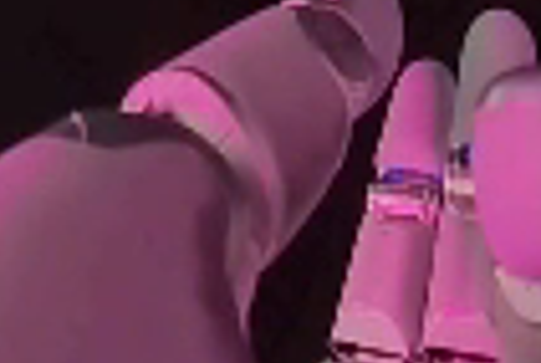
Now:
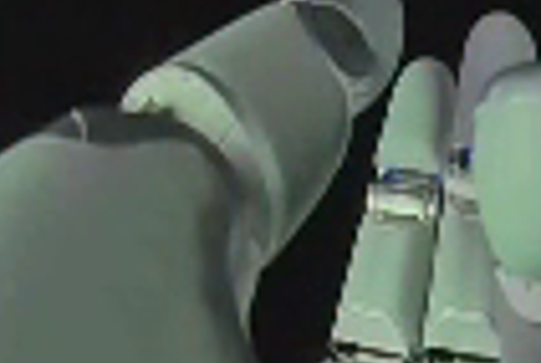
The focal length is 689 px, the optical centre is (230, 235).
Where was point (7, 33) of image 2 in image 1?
out of view
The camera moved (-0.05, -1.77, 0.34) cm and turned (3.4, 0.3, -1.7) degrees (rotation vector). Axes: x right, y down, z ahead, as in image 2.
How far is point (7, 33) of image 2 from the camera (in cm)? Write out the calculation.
Match in image 1: out of view, so can't triangulate
Depth ≈ 70.3 cm
